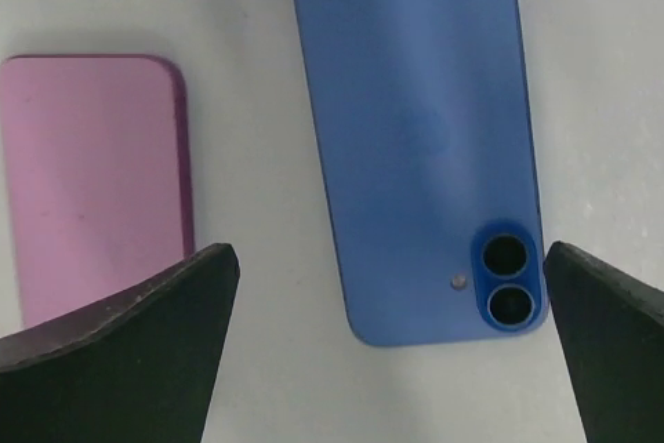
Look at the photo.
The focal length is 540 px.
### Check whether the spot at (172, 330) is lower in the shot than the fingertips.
yes

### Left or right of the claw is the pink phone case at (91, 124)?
left

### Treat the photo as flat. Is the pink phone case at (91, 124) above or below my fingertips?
above

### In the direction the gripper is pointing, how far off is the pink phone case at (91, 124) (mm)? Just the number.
74

